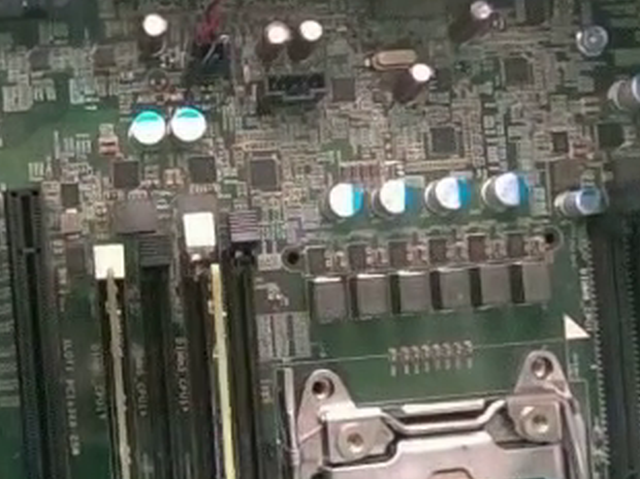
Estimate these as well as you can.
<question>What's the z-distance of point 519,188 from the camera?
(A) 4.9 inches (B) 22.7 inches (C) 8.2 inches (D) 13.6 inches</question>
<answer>(C)</answer>
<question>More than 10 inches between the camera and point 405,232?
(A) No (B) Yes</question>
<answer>(A)</answer>
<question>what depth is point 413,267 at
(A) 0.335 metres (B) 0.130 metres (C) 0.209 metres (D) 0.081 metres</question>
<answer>(C)</answer>
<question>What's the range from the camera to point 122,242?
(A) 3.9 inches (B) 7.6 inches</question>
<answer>(B)</answer>
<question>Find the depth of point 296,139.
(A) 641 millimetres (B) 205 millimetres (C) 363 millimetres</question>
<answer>(B)</answer>
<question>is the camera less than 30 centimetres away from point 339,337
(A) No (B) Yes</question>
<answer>(B)</answer>
